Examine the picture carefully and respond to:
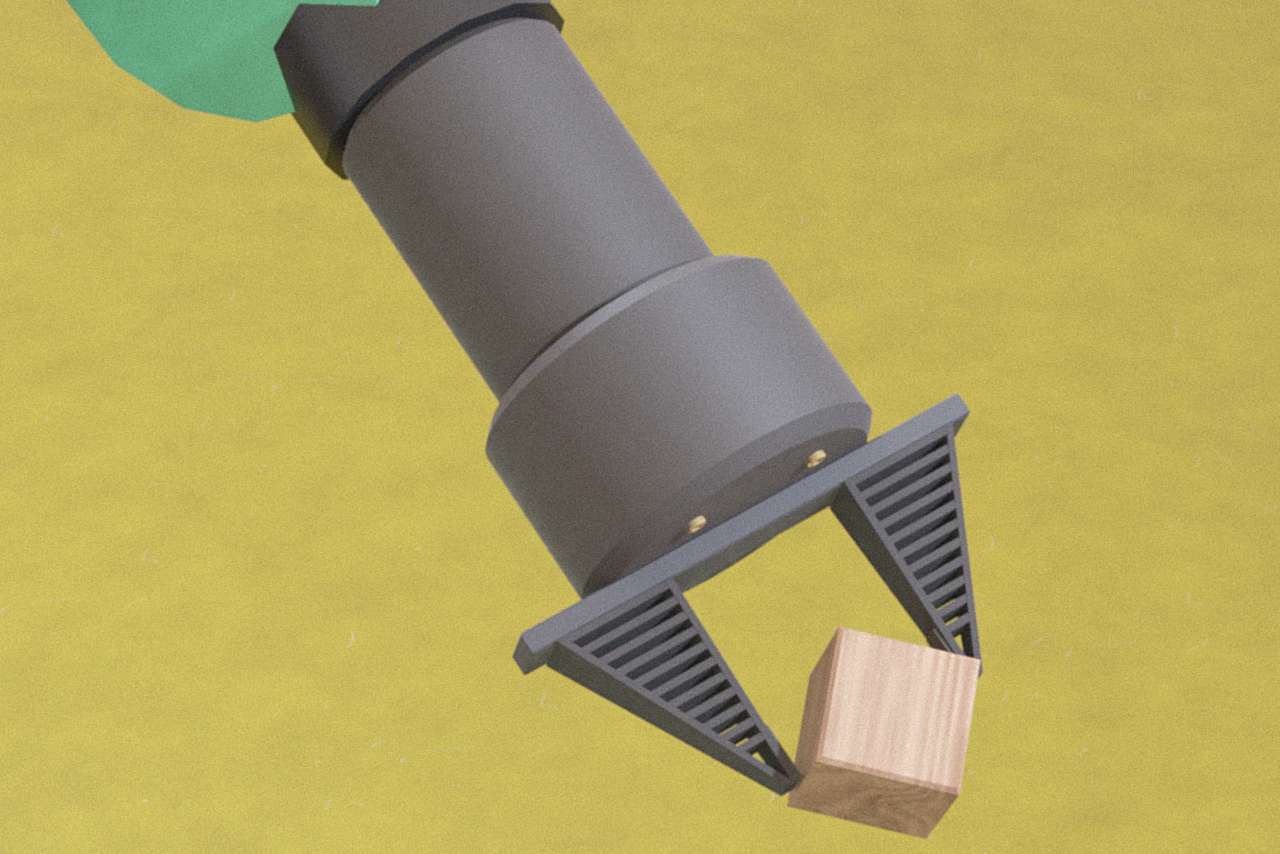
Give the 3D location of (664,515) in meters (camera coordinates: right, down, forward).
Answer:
(0.006, 0.020, 0.881)

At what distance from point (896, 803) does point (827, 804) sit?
1.7cm

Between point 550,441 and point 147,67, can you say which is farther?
point 147,67

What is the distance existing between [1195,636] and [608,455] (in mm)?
2168

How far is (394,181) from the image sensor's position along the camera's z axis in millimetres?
923

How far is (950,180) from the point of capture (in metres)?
3.586

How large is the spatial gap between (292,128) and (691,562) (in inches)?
110.00

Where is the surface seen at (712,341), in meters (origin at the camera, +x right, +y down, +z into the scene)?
(0.016, -0.019, 0.888)

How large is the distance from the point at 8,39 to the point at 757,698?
4.129ft

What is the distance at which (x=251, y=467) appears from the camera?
10.449ft

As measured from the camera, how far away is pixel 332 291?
3.414 metres

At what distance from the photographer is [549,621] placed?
88.9 cm

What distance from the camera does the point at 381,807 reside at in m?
2.821

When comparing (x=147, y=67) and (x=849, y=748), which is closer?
(x=849, y=748)

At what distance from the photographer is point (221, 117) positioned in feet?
12.052

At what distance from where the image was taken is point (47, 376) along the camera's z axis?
10.815 ft

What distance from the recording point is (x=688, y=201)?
355.0cm

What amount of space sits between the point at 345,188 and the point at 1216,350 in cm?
80.8

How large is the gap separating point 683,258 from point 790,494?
0.199 ft

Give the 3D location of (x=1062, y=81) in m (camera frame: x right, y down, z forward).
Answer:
(0.406, -0.332, 3.746)
